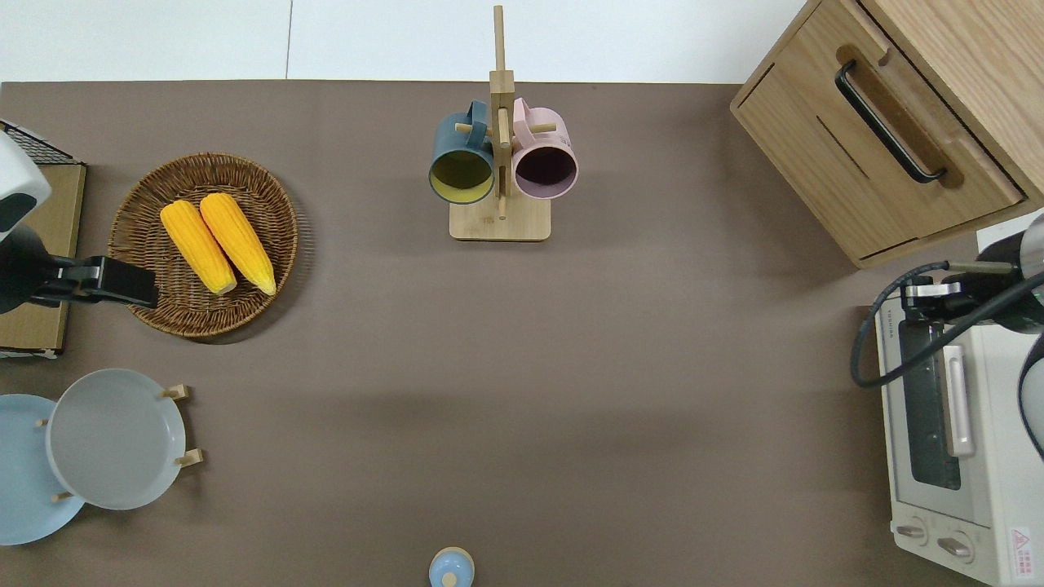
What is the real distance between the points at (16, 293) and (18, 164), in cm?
10.2
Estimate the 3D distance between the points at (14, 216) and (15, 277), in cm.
6.0
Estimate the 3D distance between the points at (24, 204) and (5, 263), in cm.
5.7
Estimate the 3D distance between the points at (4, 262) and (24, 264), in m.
0.02
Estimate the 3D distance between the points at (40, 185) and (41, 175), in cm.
0.9
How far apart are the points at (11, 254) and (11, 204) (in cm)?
5.8
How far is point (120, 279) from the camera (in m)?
0.45
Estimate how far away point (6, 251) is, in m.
0.38
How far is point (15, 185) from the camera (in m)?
0.35
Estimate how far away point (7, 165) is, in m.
0.35
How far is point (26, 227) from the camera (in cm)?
41.4
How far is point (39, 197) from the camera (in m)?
0.36
